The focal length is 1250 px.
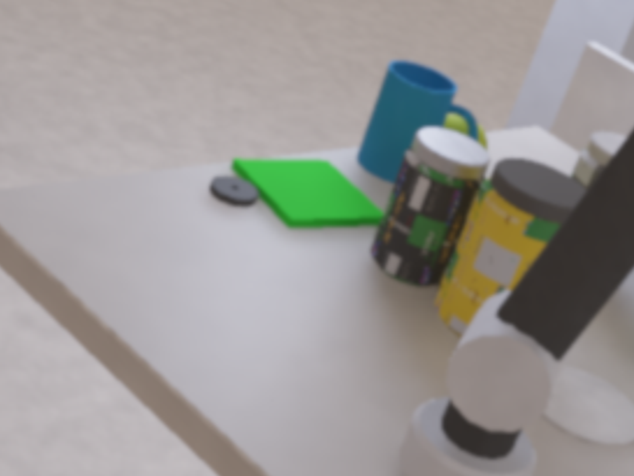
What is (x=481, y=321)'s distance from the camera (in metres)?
0.767

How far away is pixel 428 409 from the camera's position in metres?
0.814

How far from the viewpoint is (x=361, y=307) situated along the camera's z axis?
3.208 feet

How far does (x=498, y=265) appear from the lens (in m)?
0.942

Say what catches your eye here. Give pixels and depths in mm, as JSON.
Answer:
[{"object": "mug", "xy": [407, 114], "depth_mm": 1174}, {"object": "jar", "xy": [428, 207], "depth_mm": 996}]

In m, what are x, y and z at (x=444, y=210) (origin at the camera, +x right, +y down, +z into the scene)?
(0.102, -0.022, 0.996)

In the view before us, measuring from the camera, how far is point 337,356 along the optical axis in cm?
90.6

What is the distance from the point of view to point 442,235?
100.8 centimetres

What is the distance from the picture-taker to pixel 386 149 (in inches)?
46.98

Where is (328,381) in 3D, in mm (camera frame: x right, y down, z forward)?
(8, 100, 874)

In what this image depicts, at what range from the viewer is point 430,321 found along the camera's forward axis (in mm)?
991
